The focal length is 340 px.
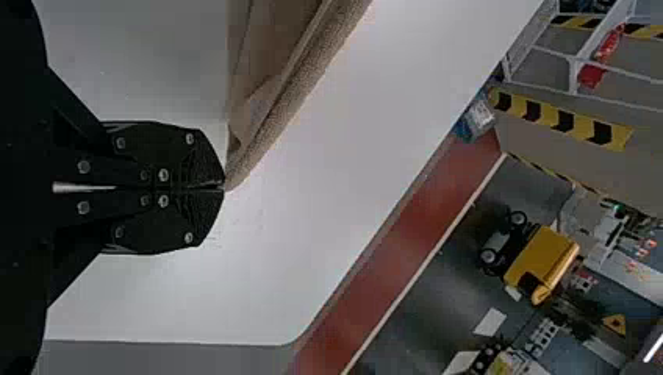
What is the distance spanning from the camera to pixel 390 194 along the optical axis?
1.750 ft

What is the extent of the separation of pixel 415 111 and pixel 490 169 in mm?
2708

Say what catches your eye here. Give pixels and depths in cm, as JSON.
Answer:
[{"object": "yellow triangular sign", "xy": [615, 322], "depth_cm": 320.1}]

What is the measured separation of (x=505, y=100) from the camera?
2168 mm

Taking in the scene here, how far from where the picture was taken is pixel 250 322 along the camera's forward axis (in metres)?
0.461

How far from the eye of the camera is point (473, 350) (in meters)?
6.548

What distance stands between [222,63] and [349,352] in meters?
2.901

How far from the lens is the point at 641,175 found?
1.864 metres

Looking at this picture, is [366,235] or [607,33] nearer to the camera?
[366,235]

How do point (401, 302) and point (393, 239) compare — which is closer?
point (393, 239)

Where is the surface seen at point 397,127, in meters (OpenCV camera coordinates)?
(0.084, -0.081, 0.466)

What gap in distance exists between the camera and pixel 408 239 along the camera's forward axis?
2.508 metres

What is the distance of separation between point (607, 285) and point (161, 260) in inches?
547.78

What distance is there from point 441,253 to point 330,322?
51.01 inches

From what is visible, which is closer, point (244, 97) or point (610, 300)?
point (244, 97)

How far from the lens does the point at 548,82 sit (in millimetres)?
2032

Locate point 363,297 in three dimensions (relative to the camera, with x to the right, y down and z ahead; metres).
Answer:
(0.197, 0.816, 2.477)

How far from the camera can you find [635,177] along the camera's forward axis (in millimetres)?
1909
